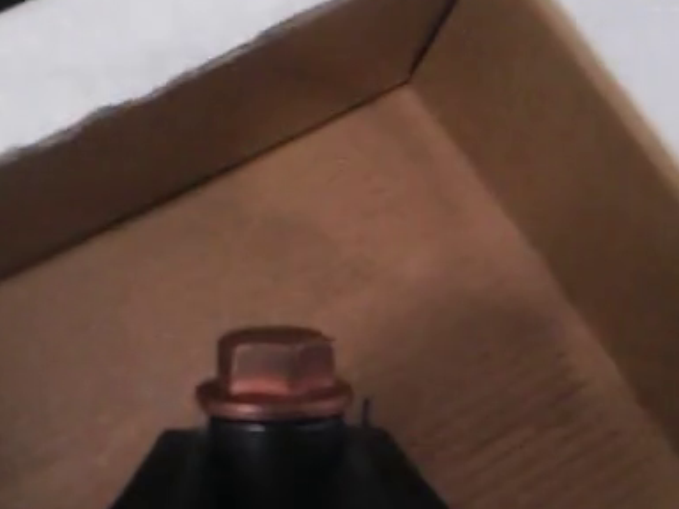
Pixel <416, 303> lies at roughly 7.4 inches from the camera.
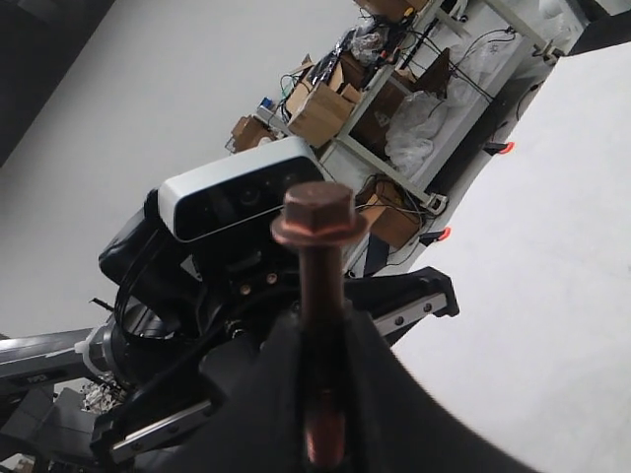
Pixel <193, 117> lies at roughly 128.1 inches from the camera.
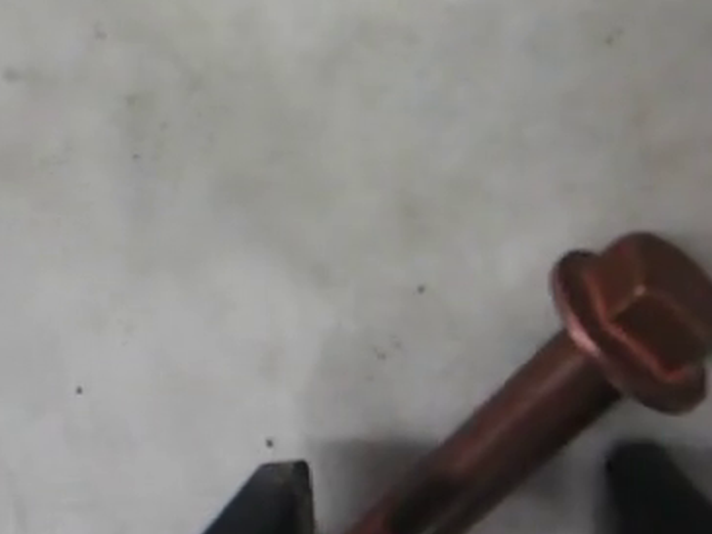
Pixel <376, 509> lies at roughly 5.0 inches from the camera.
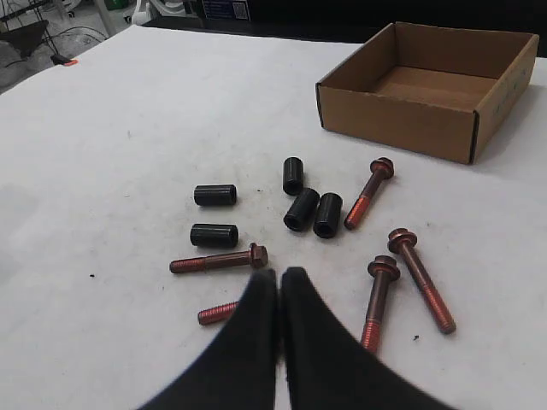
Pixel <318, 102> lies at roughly 16.2 inches from the camera.
